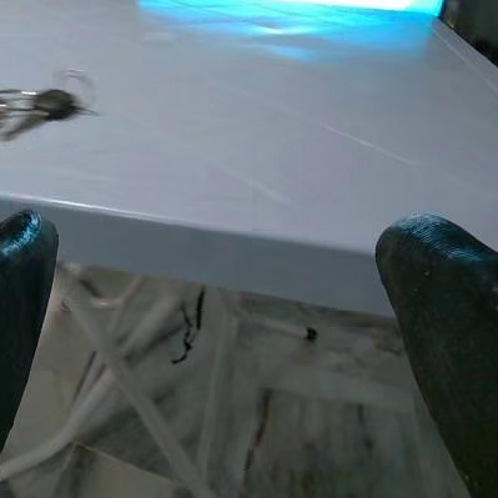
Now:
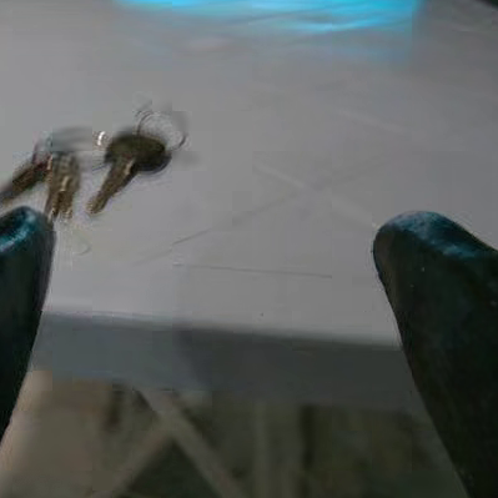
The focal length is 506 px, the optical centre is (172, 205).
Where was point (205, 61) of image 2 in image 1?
[152, 50]
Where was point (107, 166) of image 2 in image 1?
[30, 111]
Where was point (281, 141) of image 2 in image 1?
[174, 106]
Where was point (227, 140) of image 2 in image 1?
[133, 102]
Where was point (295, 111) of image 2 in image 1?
[200, 88]
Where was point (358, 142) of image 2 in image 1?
[235, 110]
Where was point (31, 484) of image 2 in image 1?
out of view
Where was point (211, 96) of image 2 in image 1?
[139, 74]
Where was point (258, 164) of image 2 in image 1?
[146, 118]
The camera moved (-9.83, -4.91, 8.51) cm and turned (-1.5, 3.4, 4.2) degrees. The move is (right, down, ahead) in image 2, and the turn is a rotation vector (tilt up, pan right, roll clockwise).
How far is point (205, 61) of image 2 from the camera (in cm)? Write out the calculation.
Match in image 1: (152, 50)
Lens distortion: small
Corrected for the turn = (152, 50) rotated by (1.5, -3.4, -4.2) degrees = (110, 38)
Disparity in x = 110 - 205 = -95 px
Pixels from centre = 110 - 172 = -62 px
Depth = (focal length × move right - pixels from centre × move ahead) / disparity = (506 × (-9.83) - (-62) × 8.51) / (-95) = (-4973.98 - (-527.62)) / (-95) = -4446.36 / (-95) = 46.8 cm
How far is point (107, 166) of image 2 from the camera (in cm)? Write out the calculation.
Match in image 1: (30, 111)
Lens distortion: small
Corrected for the turn = (30, 111) rotated by (1.5, -3.4, -4.2) degrees = (-11, 107)
Disparity in x = -11 - 107 = -118 px
Pixels from centre = -11 - 172 = -183 px
Depth = (focal length × move right - pixels from centre × move ahead) / disparity = (506 × (-9.83) - (-183) × 8.51) / (-118) = (-4973.98 - (-1557.33)) / (-118) = -3416.65 / (-118) = 29.0 cm
